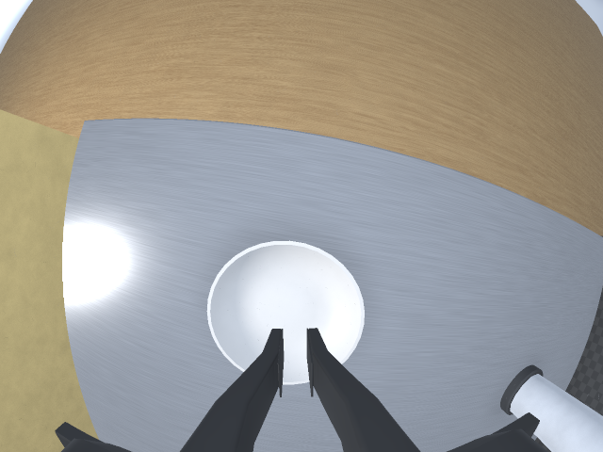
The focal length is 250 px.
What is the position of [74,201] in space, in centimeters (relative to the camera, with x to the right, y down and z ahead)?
(-29.1, -3.1, 22.2)

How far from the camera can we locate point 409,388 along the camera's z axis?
8.88 inches

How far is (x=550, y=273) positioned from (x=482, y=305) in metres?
0.15

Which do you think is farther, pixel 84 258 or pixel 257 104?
pixel 257 104

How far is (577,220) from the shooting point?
837mm

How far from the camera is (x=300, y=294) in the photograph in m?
0.22

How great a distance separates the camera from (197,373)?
0.738ft

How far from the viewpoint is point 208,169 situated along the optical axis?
22.1 centimetres

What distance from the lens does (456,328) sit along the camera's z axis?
224 millimetres

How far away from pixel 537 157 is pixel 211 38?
170.0cm

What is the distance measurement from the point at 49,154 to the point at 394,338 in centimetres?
64.5

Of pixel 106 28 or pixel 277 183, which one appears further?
pixel 106 28

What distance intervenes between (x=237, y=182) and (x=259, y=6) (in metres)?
1.17

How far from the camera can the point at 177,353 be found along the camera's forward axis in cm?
22.5

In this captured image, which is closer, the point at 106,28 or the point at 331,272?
the point at 331,272

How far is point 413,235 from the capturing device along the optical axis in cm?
22.3

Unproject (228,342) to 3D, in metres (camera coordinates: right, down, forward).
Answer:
(-0.067, 0.107, 0.202)

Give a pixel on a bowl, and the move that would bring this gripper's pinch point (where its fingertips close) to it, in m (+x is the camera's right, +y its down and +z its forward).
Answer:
[285, 301], offset (-0.012, 0.010, 0.104)
